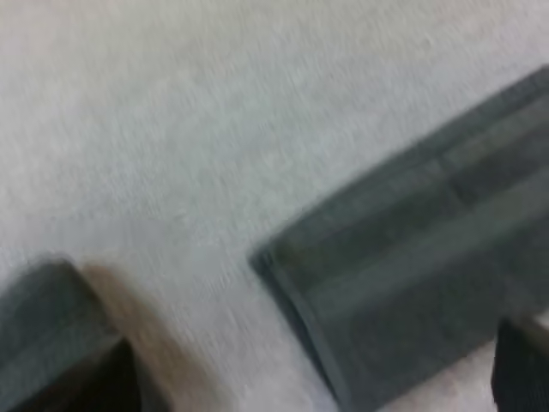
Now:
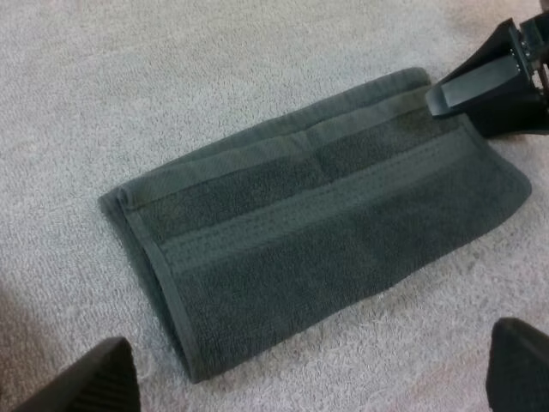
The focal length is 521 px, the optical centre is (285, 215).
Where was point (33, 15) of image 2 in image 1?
[165, 89]
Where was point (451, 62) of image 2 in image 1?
out of view
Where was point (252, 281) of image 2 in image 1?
[396, 324]
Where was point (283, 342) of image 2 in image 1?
[431, 378]
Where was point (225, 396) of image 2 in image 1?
out of view
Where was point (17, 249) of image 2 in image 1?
[186, 311]
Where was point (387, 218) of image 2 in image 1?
[534, 240]
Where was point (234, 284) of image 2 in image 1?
[379, 328]
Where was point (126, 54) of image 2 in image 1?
[252, 110]
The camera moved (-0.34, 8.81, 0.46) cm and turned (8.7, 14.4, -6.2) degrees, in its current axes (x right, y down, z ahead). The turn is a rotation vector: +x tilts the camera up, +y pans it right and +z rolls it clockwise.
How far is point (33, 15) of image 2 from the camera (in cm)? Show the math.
Same point in image 1: (165, 89)
Lens distortion: small
Without the rotation = (165, 89) rotated by (-8.7, -14.4, 6.2) degrees = (33, 143)
Disparity in y = 143 - 15 = 128 px
Pixels from centre = 143 - 215 = -72 px
Depth = (focal length * move down - pixels from centre * move ahead) / disparity = (521 * 8.81 - (-72) * 0.46) / 128 = (4590.01 - (-33.12)) / 128 = 4623.13 / 128 = 36.1 cm
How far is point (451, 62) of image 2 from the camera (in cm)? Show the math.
Same point in image 1: out of view, so can't triangulate
Depth by eye: about 46.2 cm
